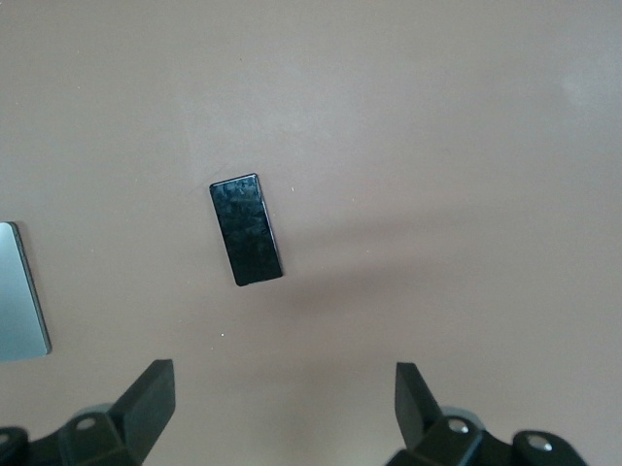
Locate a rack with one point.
No rack in view, so I can't say.
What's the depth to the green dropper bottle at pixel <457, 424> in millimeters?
This image doesn't seem to have a green dropper bottle in it.
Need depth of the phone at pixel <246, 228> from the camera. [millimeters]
552 mm
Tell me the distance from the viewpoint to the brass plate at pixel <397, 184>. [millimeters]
The camera can't see the brass plate from here.
